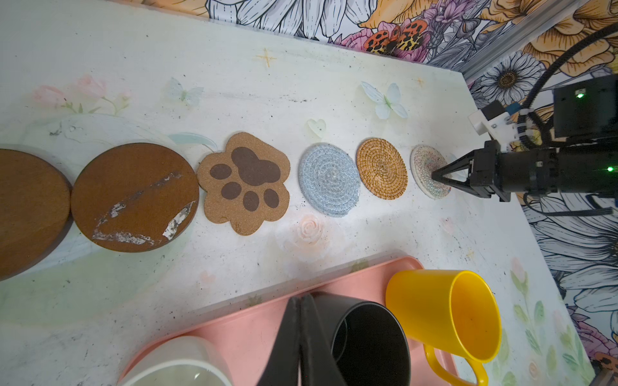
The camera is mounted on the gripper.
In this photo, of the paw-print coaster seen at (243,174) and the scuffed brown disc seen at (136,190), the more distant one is the paw-print coaster.
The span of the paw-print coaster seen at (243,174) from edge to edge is 5 inches.
